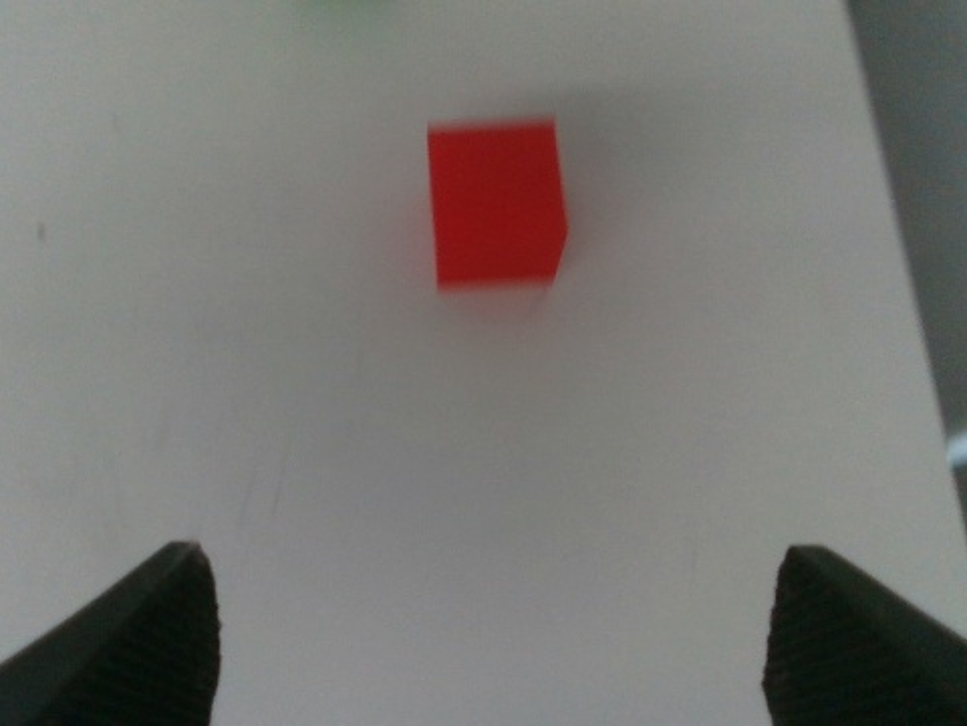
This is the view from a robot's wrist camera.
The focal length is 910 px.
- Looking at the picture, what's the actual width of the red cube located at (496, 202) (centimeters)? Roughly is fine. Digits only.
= 5
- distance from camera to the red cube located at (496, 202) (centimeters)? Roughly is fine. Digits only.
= 34
